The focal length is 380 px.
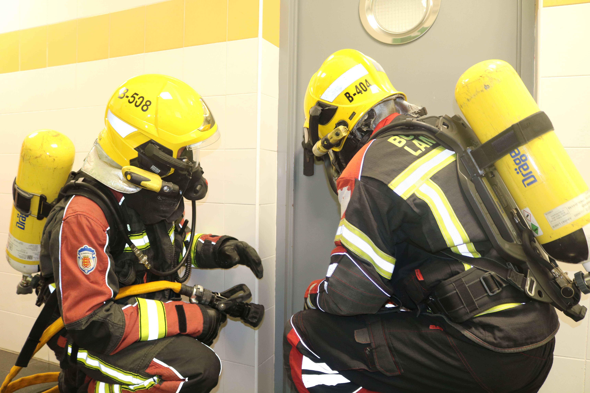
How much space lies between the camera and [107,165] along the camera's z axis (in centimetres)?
153

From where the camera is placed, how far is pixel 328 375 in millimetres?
1396

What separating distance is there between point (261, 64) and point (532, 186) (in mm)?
1492

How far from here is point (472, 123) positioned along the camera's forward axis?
123cm

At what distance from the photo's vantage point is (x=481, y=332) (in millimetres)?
1124

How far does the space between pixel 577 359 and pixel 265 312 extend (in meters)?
1.57

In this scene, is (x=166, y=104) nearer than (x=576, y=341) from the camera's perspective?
Yes

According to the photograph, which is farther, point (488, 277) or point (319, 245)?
point (319, 245)

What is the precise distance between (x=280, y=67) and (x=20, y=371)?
7.79ft

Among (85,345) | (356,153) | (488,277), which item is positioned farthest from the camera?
(356,153)

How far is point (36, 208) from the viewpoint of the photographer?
1.67 metres

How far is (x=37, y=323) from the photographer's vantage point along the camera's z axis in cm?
154

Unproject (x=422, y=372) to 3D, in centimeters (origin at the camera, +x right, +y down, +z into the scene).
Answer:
(41, 57, 122)

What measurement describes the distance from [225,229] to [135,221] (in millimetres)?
694

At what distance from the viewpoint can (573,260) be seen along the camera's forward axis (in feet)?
3.76

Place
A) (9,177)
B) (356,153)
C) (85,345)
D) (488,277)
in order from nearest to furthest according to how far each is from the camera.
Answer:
(488,277)
(85,345)
(356,153)
(9,177)

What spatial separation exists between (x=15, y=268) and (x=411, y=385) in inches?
69.8

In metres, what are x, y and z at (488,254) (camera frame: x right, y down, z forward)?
(0.61, 0.18, 1.19)

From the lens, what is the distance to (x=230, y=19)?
213cm

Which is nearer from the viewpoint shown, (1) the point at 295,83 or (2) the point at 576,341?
(2) the point at 576,341

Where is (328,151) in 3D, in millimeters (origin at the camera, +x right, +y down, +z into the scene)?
(153, -201, 1706)

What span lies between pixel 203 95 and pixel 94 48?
3.05 feet

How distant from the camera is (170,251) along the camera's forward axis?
1.68 m
